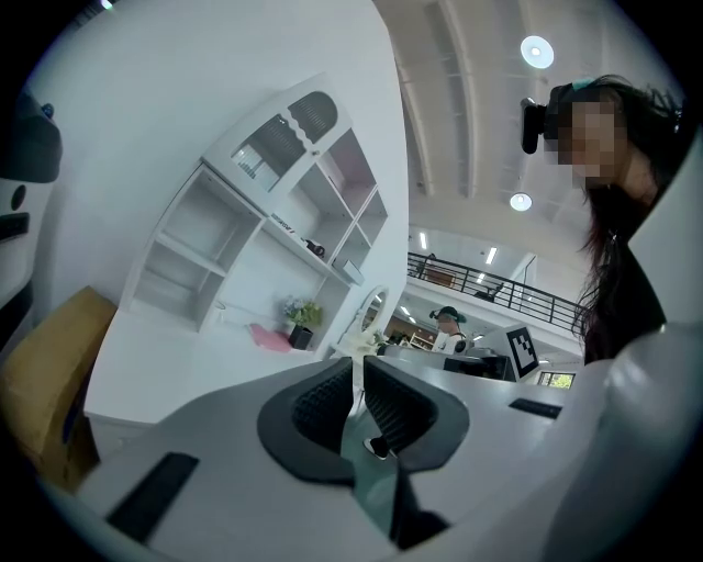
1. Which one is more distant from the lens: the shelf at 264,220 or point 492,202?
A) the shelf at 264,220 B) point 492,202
B
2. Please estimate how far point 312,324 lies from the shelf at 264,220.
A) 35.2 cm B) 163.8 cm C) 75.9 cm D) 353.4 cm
C
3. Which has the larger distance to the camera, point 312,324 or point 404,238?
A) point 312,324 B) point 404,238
B
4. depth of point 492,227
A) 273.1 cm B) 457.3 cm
B
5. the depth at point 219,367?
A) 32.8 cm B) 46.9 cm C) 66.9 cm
B
